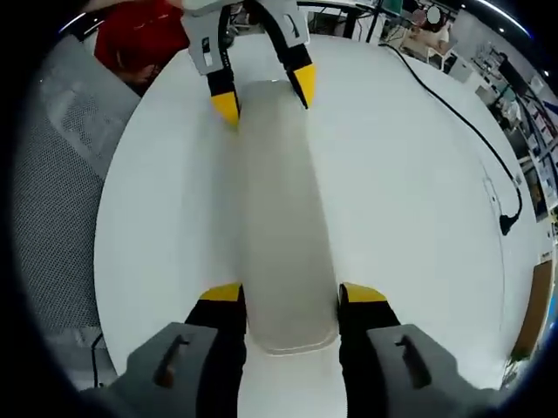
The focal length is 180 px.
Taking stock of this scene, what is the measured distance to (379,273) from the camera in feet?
0.428

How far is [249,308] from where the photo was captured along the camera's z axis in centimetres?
8.9

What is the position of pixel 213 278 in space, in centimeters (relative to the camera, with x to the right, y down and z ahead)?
(-5.8, 5.7, 12.5)

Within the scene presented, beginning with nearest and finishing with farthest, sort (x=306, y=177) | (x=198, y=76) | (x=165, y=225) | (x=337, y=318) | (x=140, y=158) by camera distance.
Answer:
(x=337, y=318) → (x=306, y=177) → (x=165, y=225) → (x=140, y=158) → (x=198, y=76)

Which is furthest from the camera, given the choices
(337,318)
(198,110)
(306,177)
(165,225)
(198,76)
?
(198,76)

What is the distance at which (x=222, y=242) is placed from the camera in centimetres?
13.6

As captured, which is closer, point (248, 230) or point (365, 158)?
point (248, 230)

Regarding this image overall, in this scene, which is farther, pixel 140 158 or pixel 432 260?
pixel 140 158

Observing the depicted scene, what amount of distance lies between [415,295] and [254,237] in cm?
15.0

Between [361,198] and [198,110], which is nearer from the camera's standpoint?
[361,198]

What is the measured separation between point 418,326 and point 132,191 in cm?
32.3

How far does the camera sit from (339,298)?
0.097 meters

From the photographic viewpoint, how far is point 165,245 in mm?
131

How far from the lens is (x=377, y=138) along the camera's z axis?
183 millimetres

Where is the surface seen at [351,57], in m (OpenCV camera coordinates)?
(0.129, -0.300, 0.270)

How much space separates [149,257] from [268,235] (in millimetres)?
120

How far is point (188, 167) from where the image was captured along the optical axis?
0.523 ft

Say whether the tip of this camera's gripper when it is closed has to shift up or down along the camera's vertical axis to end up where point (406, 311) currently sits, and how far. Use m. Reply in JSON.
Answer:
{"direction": "down", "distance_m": 0.040}

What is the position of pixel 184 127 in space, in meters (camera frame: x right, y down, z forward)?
(-0.123, -0.091, 0.180)

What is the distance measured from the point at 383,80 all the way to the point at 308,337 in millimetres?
369

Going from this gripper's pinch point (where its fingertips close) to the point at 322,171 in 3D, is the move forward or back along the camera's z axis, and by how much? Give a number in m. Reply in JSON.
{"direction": "forward", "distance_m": 0.034}

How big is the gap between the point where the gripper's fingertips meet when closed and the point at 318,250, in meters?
0.039

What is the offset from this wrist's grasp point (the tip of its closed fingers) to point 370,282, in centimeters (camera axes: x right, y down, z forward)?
(5.4, 0.8, 0.0)

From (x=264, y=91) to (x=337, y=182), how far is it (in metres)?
0.110

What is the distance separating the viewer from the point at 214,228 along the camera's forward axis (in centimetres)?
13.9

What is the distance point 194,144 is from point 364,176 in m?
0.174

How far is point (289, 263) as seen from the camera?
3.85 inches
